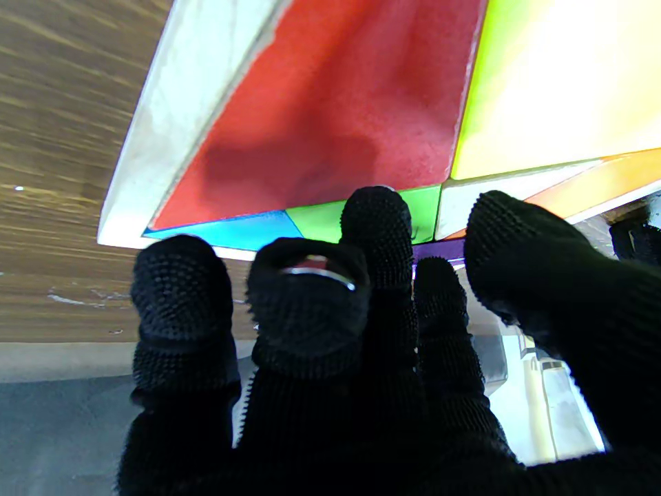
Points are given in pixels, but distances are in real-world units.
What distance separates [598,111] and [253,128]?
8.0 centimetres

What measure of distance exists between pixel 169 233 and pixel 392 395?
0.08m

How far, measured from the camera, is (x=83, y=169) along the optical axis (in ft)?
0.34

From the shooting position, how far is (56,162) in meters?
0.10

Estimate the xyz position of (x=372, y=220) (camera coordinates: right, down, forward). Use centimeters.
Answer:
(1.0, -0.7, 8.9)

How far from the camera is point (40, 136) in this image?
3.51 inches

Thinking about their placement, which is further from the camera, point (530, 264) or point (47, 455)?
point (47, 455)

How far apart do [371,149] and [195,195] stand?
0.158ft

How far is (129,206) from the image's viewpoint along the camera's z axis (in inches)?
4.19

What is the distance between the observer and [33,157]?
9.5 cm

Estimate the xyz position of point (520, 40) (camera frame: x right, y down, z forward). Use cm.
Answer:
(3.4, -3.7, 6.5)

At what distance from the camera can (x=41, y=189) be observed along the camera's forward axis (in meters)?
0.11

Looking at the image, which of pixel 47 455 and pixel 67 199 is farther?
pixel 47 455

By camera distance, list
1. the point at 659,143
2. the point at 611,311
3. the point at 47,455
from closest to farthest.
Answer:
the point at 611,311, the point at 659,143, the point at 47,455

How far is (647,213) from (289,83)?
0.668 ft

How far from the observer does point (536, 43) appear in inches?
2.60

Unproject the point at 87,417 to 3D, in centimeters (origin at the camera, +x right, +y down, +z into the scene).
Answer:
(-20.8, 14.5, 32.6)

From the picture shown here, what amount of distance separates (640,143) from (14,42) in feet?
0.48

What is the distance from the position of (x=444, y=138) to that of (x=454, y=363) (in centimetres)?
7.2

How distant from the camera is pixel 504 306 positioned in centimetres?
7.8

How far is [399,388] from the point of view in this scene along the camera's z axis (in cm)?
9.9

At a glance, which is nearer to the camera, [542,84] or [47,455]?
[542,84]

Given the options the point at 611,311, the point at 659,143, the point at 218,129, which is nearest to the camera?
the point at 611,311
